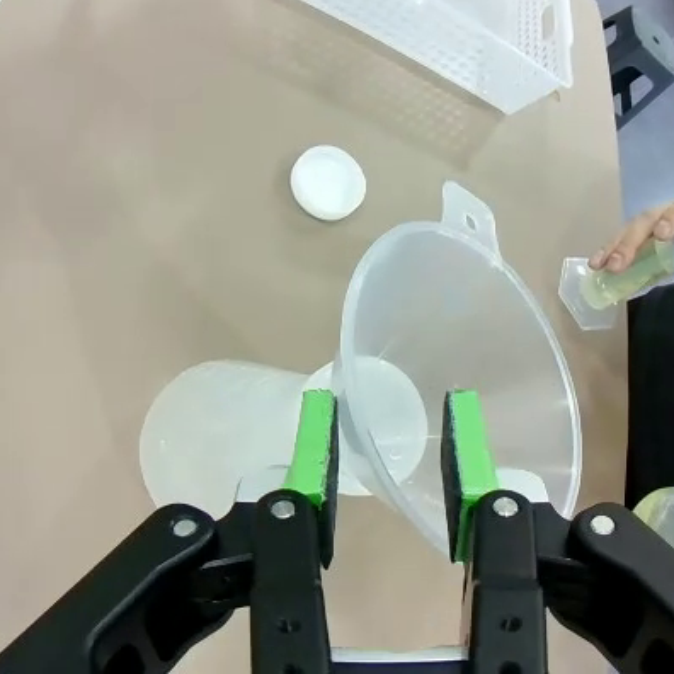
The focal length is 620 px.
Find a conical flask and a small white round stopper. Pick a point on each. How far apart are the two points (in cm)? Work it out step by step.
Conical flask: pixel (222, 428), depth ≈ 33.9 cm
Small white round stopper: pixel (327, 182), depth ≈ 42.5 cm
Gap across the image ≈ 16.1 cm
Depth gap = 42.5 - 33.9 = 8.6 cm
Straight-line distance = sqrt(gap across the image^2 + depth gap^2) = sqrt(16.1^2 + 8.6^2) = 18.3 cm
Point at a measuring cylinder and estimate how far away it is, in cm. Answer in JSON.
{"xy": [622, 281], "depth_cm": 47.8}
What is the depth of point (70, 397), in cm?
30.2
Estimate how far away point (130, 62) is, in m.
0.385
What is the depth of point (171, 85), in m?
0.396
